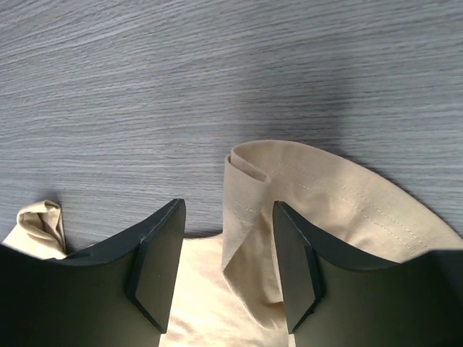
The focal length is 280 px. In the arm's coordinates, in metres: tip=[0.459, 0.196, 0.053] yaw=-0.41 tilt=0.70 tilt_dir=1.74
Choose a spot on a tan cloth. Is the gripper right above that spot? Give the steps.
Tan cloth: pixel (340, 195)
Spot straight below the gripper: (233, 202)
Error right in the picture ≈ 0.053 m
Error up in the picture ≈ 0.003 m
Picture right, in the arm's axes = (cos(yaw), sin(yaw)) = (cos(-0.41), sin(-0.41)) = (0.917, -0.399)
Picture up, in the arm's axes = (-sin(yaw), cos(yaw)) = (0.399, 0.917)
Move = error right × picture right + error up × picture up = 0.053 × (0.917, -0.399) + 0.003 × (0.399, 0.917) = (0.050, -0.018) m
New position = tip + move = (0.459, 0.196) + (0.050, -0.018) = (0.509, 0.178) m
Length of the move = √(0.050² + (-0.018)²) = 0.053 m
Lined up (within 0.02 m)? 0.053 ≥ 0.02, so no
